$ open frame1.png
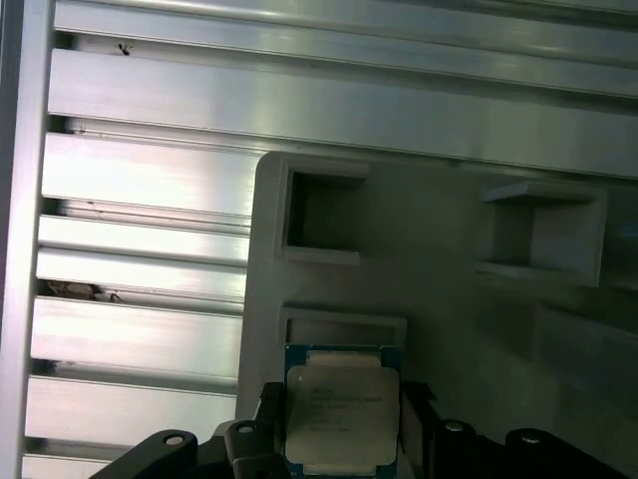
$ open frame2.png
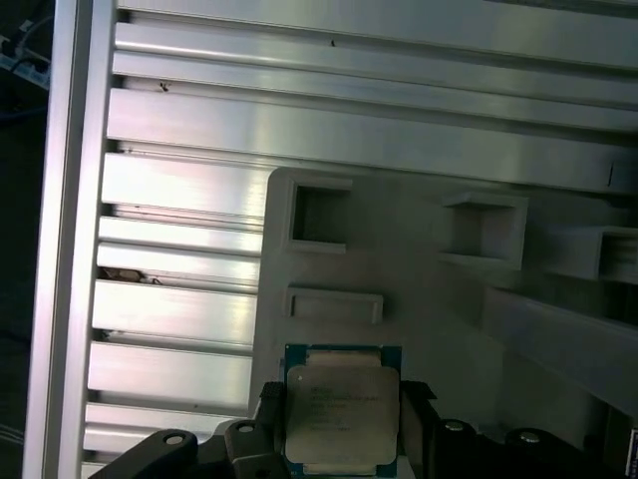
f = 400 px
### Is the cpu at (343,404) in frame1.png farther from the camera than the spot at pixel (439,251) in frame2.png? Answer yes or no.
No.

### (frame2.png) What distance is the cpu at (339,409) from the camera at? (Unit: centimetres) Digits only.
14.7

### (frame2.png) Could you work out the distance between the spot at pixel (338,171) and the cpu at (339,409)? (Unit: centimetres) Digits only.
14.7

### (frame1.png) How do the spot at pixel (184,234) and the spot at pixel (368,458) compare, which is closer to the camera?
spot at pixel (368,458)

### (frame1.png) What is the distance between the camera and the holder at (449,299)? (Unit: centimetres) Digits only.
18.9

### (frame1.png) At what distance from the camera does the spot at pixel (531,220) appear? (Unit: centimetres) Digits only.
18.7

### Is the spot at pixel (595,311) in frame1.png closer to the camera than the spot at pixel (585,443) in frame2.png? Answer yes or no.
Yes.

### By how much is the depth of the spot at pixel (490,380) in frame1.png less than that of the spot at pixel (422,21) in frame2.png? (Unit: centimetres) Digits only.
5.3

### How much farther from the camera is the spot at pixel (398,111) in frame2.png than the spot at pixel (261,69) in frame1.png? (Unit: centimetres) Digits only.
5.7

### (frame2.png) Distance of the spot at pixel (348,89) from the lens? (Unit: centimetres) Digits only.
24.5

